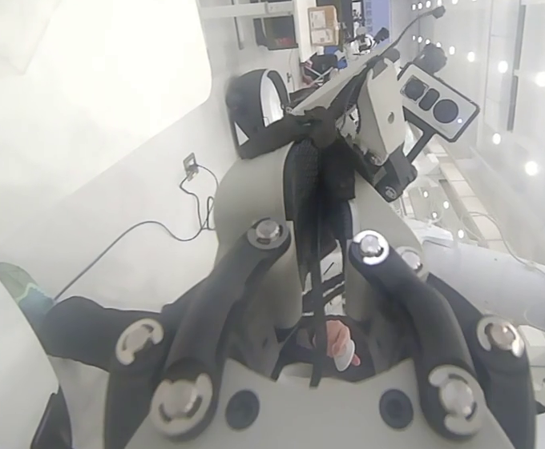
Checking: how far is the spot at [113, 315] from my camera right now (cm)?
98.3
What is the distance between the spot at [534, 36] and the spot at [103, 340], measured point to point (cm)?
599.4
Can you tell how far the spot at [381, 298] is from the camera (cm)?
8.7
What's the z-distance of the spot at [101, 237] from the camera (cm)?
136.7
